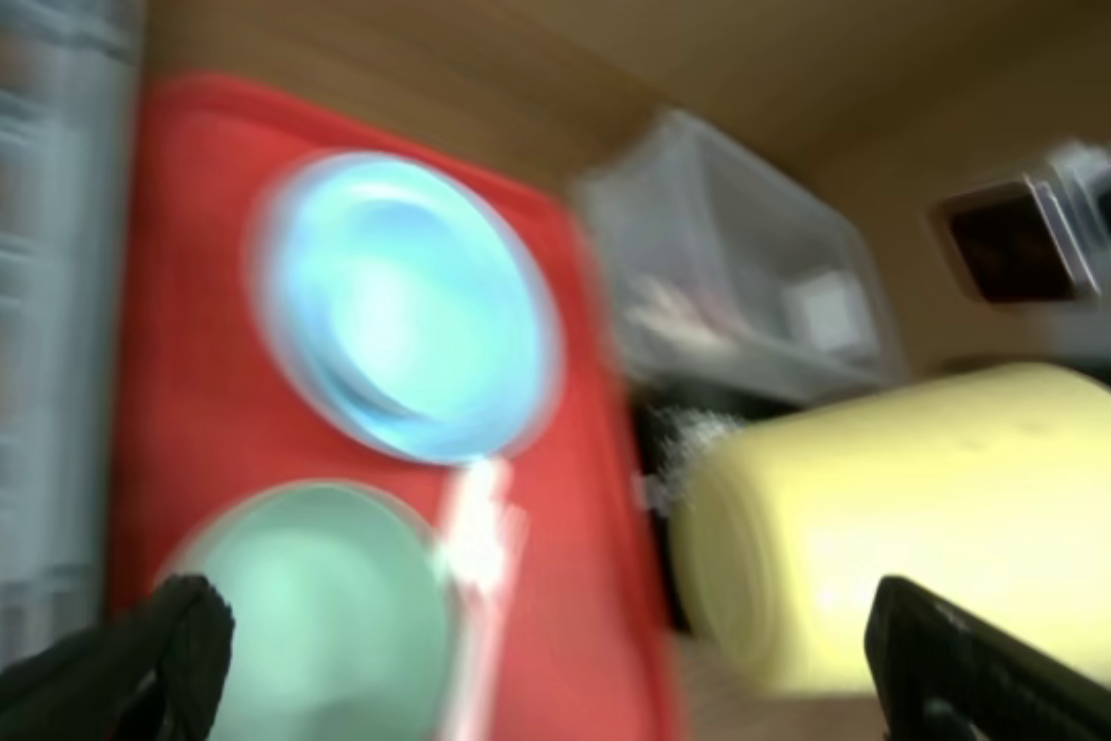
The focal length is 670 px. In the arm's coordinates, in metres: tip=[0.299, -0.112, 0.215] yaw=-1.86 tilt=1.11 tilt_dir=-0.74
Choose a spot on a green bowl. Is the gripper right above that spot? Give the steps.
Green bowl: pixel (315, 556)
Going straight down, the gripper lands at: (147, 671)
Error right in the image ≈ 0.057 m
Error up in the image ≈ 0.050 m
Image right, in the arm's axes = (cos(yaw), sin(yaw)) = (cos(-1.86), sin(-1.86)) = (-0.285, -0.958)
Image up, in the arm's axes = (-sin(yaw), cos(yaw)) = (0.958, -0.285)
Move = error right × image right + error up × image up = 0.057 × (-0.285, -0.958) + 0.050 × (0.958, -0.285) = (0.032, -0.069) m
Target = tip + move = (0.299, -0.112) + (0.032, -0.069) = (0.331, -0.181) m
Length of the move = √(0.032² + (-0.069)²) = 0.076 m
Lined up (within 0.02 m)? 0.076 ≥ 0.02, so no
